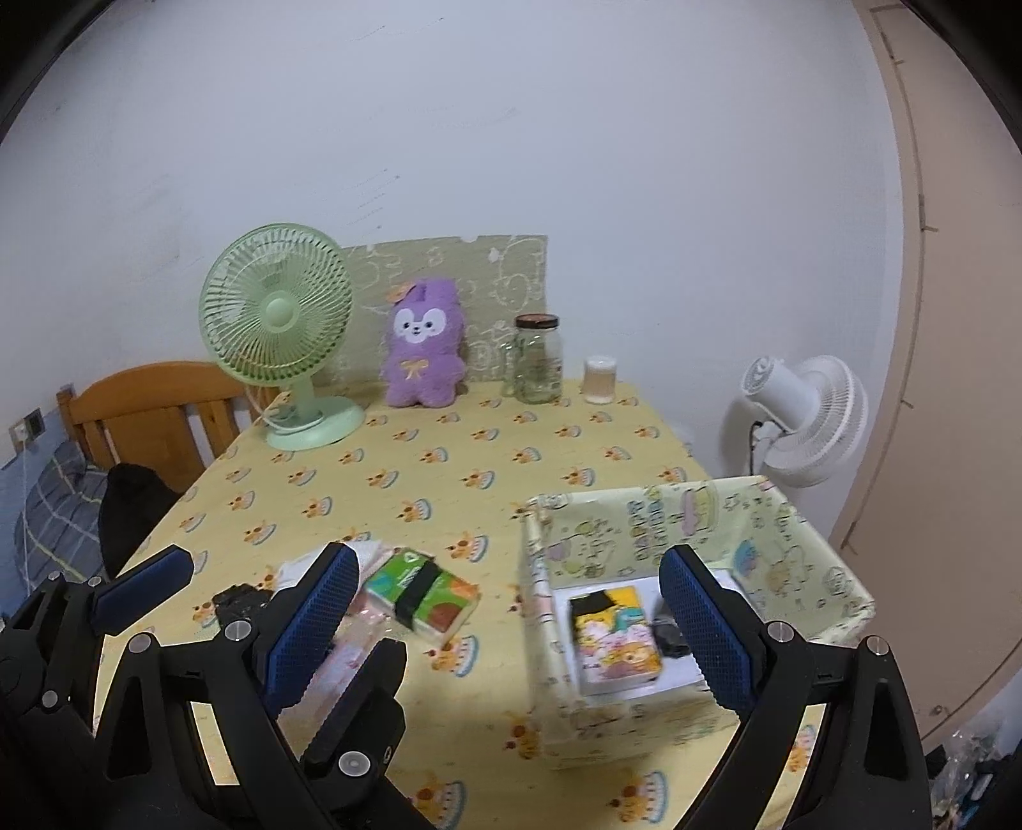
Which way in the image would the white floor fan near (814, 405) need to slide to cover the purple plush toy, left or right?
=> left
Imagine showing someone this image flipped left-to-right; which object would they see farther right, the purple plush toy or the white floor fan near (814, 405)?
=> the purple plush toy
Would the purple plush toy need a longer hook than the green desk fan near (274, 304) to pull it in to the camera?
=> yes
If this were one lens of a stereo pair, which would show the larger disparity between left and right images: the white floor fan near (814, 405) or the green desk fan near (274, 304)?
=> the green desk fan
